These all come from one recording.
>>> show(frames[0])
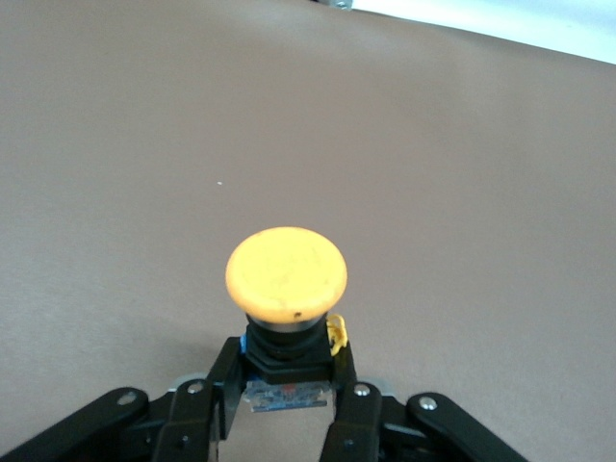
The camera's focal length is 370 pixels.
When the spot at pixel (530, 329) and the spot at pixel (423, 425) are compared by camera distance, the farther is the spot at pixel (530, 329).
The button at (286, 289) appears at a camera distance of 11 cm.
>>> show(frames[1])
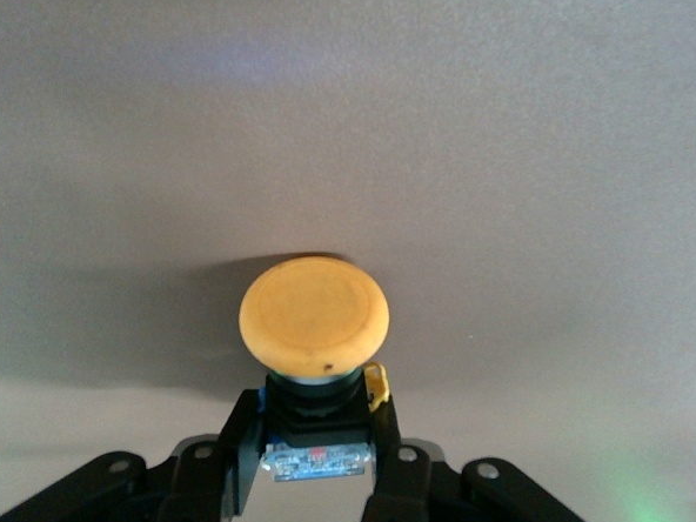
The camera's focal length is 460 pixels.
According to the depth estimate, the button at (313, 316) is 12 cm from the camera.
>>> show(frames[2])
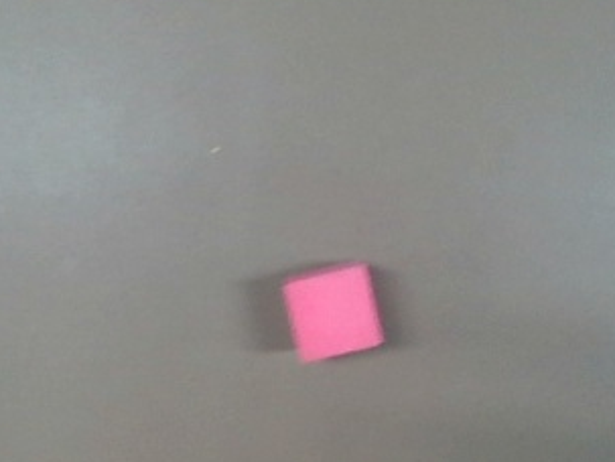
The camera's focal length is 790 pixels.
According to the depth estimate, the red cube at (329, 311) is 56 cm from the camera.
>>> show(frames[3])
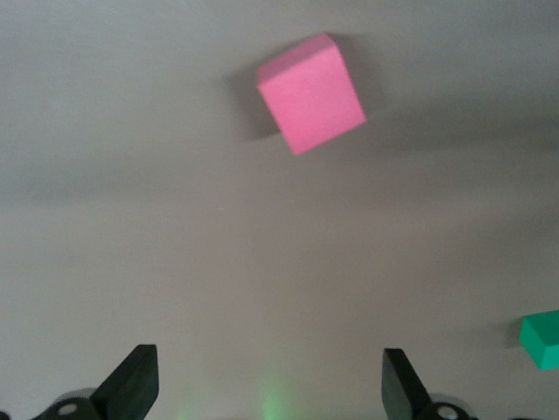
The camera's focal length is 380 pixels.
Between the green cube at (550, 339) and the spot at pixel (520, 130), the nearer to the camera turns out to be the spot at pixel (520, 130).
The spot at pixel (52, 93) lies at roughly 32 cm from the camera.
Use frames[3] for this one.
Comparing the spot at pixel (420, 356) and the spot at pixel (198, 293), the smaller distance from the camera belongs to the spot at pixel (198, 293).
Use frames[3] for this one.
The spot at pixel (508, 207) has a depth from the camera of 39 cm.
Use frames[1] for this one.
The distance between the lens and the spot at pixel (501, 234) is 13 cm.
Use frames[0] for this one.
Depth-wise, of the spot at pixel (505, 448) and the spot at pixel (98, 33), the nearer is the spot at pixel (505, 448).
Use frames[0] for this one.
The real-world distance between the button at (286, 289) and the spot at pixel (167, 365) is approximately 14 cm.
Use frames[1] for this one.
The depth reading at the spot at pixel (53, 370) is 15 cm.
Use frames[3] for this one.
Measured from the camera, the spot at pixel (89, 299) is 45 cm away.
